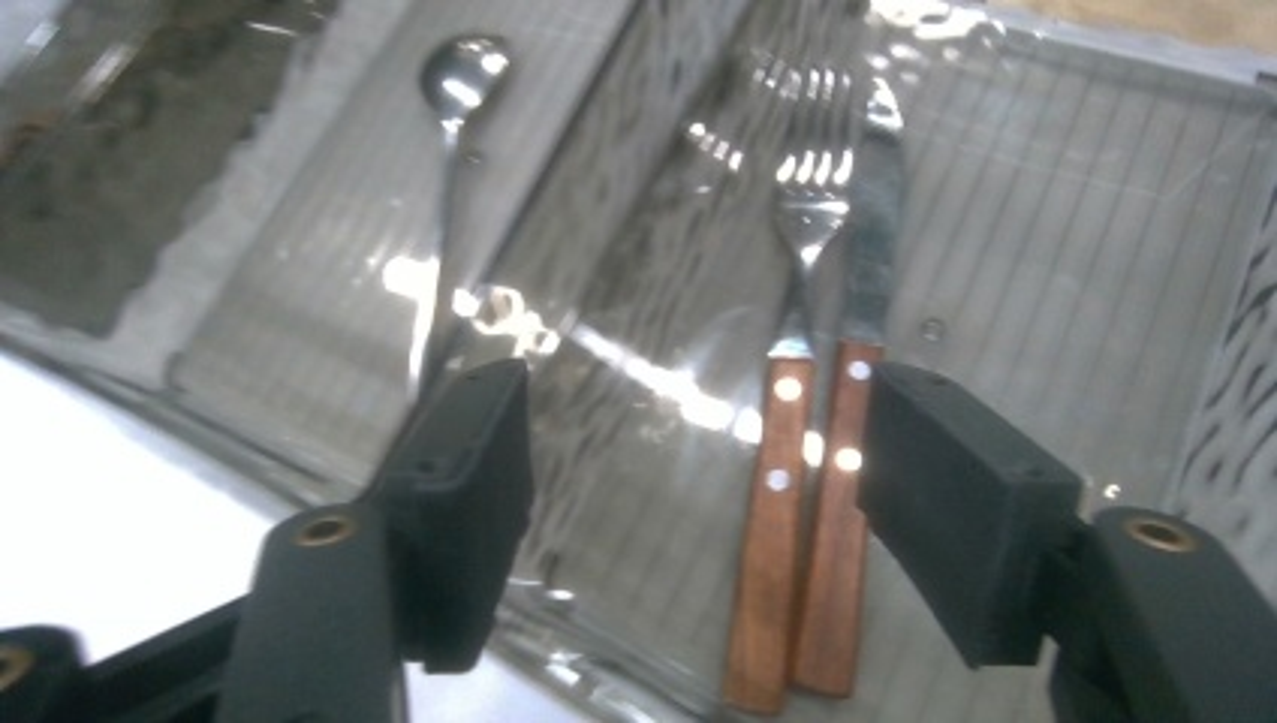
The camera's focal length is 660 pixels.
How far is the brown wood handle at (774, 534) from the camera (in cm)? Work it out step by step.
Real size ≈ 1.4 cm
Edge pixels: (746, 531), (796, 538)
Size in the image = sqrt((796 - 746)^2 + (538 - 531)^2) = 50 px
Depth = focal length * real size / size in the image = 660 * 1.4 / 50 = 18.5 cm
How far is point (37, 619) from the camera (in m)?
0.226
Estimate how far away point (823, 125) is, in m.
0.239
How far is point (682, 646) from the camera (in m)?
0.188
